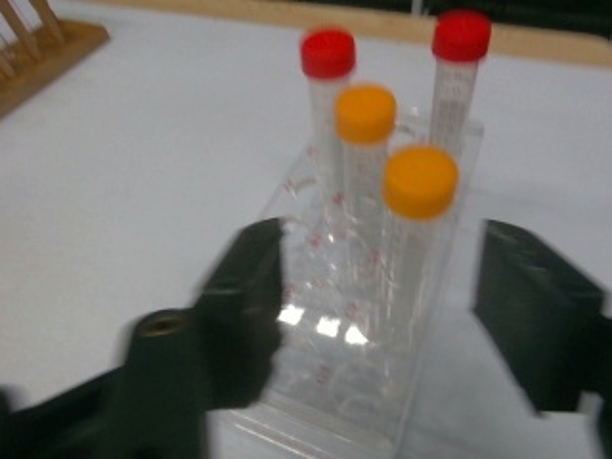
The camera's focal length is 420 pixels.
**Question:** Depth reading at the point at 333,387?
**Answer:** ~192 millimeters

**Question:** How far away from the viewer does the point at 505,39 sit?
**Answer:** ~409 millimeters

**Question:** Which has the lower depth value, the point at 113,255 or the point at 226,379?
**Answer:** the point at 226,379

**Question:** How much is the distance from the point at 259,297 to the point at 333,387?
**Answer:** ~132 millimeters

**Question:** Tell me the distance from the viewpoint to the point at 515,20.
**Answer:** ~1584 millimeters

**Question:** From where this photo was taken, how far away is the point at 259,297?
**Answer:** ~77 millimeters

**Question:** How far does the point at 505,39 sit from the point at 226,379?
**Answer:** ~456 millimeters

